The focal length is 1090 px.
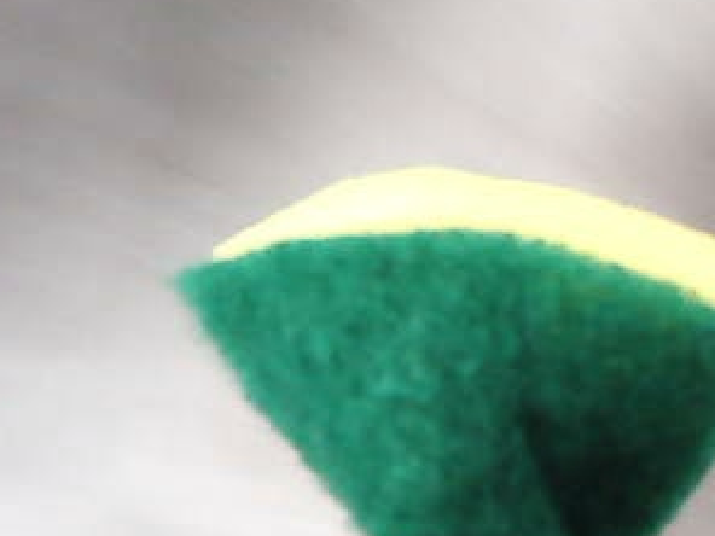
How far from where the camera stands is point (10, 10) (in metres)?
0.229

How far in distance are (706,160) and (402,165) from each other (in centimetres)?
5.8

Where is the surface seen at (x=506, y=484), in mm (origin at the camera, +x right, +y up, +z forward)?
(14, -20, 100)

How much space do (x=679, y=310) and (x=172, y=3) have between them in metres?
0.147

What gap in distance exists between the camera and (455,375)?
10.0 cm

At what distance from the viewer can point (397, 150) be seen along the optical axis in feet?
0.693

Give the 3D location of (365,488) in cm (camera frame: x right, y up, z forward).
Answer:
(0.1, -2.1, 10.4)

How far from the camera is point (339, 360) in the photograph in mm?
105

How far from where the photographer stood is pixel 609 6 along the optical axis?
0.637 feet

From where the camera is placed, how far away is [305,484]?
0.713 ft

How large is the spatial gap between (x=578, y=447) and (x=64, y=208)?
15.1cm

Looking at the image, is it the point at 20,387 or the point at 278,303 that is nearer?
the point at 278,303

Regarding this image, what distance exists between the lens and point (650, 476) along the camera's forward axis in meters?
0.102

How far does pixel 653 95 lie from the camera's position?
191 mm

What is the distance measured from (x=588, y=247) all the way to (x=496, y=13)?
0.361 ft

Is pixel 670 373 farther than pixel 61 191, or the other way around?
pixel 61 191

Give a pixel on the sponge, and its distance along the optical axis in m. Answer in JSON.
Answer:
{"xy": [484, 373], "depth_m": 0.100}

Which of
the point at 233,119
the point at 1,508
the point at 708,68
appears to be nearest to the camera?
the point at 708,68
